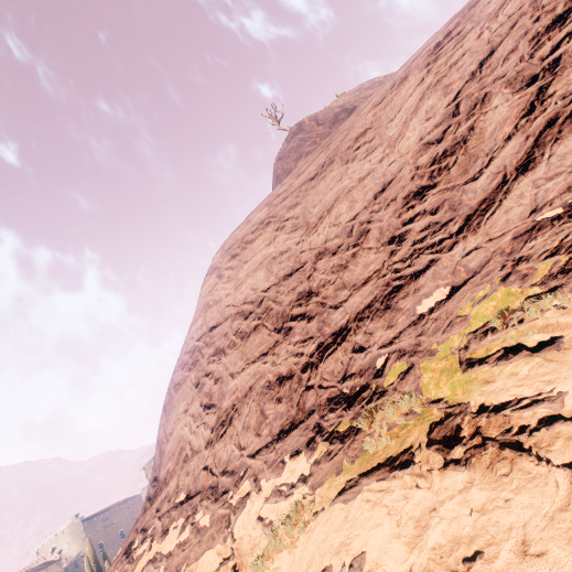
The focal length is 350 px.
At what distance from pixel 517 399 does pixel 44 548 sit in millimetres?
88040

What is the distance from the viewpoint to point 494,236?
3979 millimetres

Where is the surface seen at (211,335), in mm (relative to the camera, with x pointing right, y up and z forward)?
(-2175, -1417, 10347)

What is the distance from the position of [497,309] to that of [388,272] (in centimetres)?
263

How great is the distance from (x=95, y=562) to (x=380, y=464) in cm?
2869

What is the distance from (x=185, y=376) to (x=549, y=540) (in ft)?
31.9

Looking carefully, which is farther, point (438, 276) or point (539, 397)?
point (438, 276)

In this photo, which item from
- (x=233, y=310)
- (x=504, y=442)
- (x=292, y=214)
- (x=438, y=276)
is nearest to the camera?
(x=504, y=442)

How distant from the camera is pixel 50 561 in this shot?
4852cm

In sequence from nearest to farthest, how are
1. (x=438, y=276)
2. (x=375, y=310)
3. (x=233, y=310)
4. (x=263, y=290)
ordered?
(x=438, y=276)
(x=375, y=310)
(x=263, y=290)
(x=233, y=310)

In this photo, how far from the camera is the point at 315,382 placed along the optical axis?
18.0 ft

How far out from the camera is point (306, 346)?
640 cm

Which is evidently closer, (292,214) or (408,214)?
(408,214)

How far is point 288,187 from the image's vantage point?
1342 centimetres

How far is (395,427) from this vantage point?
3.18 m

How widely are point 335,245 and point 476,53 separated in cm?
469

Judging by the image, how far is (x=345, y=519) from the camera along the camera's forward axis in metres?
2.76

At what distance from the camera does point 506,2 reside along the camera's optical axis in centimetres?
676

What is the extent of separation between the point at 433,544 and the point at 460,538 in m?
0.16

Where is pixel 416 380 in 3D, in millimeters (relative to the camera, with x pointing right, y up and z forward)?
(1268, -914, 3484)

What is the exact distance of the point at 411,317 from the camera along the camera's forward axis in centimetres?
440

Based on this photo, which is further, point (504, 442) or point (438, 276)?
point (438, 276)

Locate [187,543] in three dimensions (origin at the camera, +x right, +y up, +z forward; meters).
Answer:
(-1.40, -3.67, 5.24)
